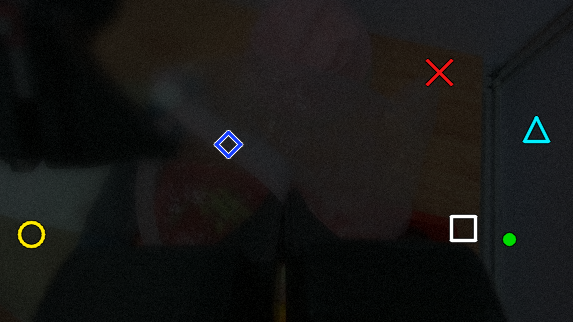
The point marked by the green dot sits 50.8 centimetres from the camera.
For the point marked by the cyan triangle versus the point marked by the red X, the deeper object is the point marked by the red X.
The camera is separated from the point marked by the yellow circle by 34.9 centimetres.
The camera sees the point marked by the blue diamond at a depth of 10.1 centimetres.
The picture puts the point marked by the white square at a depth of 48.7 centimetres.
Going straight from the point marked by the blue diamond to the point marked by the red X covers 62.8 centimetres.
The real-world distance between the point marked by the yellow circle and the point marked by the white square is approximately 63.1 centimetres.
